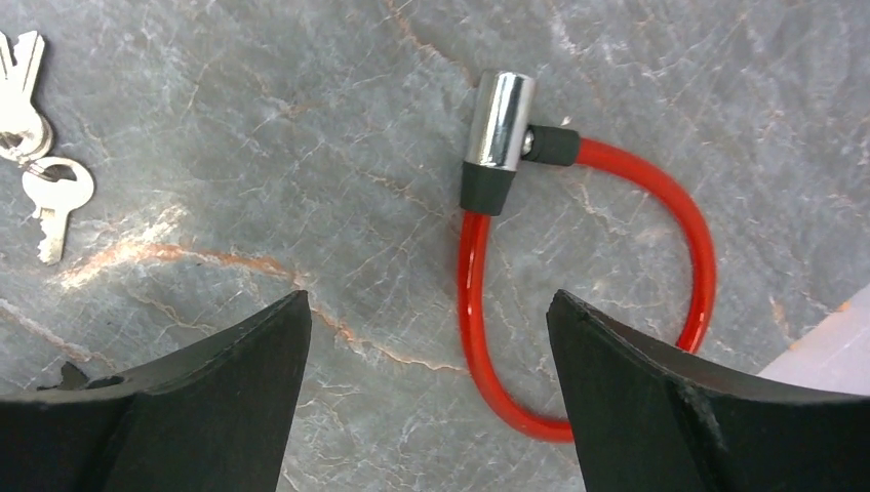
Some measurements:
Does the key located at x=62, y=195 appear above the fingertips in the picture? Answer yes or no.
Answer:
yes
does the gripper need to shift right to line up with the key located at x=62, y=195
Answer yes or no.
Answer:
no
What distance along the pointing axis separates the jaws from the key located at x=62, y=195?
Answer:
3.1 cm
